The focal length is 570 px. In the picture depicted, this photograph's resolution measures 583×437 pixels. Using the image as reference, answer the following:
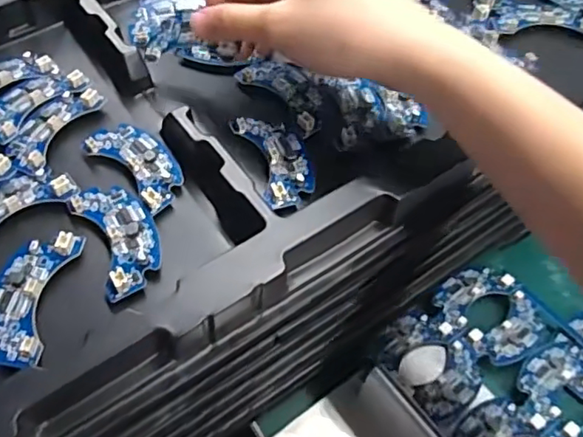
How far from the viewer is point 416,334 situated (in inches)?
16.07

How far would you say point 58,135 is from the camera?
0.303 metres

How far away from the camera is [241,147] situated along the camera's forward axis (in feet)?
1.063

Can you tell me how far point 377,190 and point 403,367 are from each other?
171mm

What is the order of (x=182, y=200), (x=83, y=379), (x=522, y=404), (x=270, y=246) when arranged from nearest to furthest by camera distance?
1. (x=83, y=379)
2. (x=270, y=246)
3. (x=182, y=200)
4. (x=522, y=404)

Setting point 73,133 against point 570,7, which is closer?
point 73,133

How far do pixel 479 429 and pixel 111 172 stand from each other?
0.880 feet

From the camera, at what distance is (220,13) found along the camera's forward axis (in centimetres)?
28.4

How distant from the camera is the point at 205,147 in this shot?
28.4 centimetres

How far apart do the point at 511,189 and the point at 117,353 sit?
6.86 inches

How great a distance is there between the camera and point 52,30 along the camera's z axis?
354 millimetres

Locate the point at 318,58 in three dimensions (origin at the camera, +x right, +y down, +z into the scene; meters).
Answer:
(0.012, -0.074, 0.259)

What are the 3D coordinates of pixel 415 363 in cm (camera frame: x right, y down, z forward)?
(7.8, 9.2, 40.3)

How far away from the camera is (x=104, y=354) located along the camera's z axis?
0.222 m

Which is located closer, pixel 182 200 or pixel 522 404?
pixel 182 200

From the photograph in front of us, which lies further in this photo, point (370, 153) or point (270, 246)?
point (370, 153)

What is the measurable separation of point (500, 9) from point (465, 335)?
221 millimetres

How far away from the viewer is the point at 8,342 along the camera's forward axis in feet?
0.780

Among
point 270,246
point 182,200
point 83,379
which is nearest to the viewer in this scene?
point 83,379

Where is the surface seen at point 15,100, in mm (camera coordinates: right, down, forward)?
(-164, -70, 314)

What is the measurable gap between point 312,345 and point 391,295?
68mm

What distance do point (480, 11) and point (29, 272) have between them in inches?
12.73

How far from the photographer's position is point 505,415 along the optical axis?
1.271 feet
